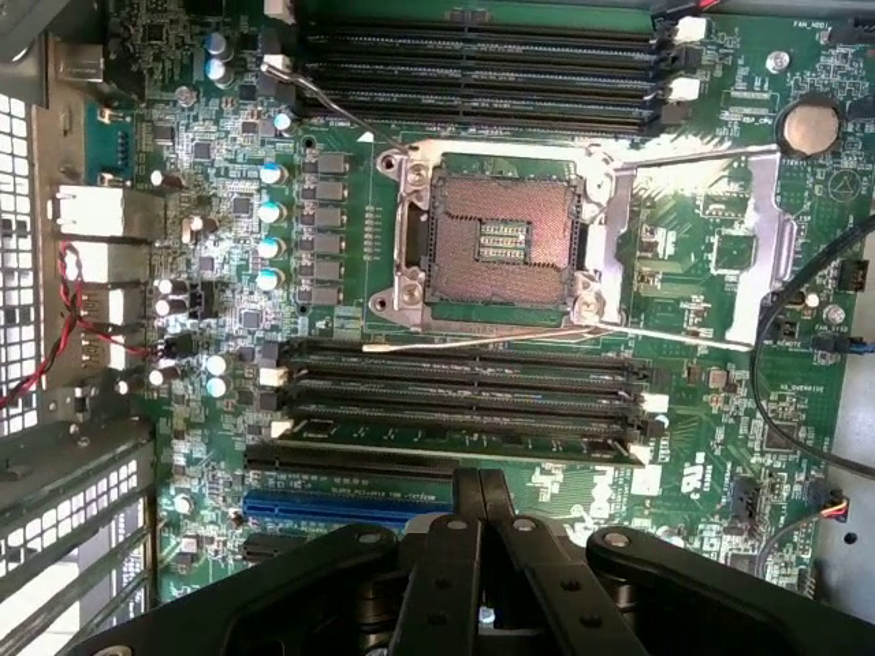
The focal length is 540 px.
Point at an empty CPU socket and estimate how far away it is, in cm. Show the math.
Pixel: (499, 239)
Edge pixels: (429, 235), (575, 246)
Span in pixels = sqrt((575 - 429)^2 + (246 - 235)^2) = 146 px
True span: about 5.8 cm
Depth = focal length * true span / span in pixels = 540 * 5.8 / 146 = 21.5 cm
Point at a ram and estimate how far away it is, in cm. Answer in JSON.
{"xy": [451, 438], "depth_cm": 21.4}
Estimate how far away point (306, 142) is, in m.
0.212
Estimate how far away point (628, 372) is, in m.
0.214
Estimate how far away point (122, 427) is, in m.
0.223
